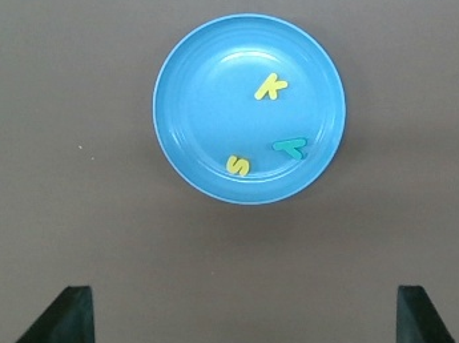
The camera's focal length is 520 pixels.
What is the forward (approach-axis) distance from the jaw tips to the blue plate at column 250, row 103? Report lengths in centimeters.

38.4 centimeters.

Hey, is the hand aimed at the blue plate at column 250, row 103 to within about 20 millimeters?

Nope.

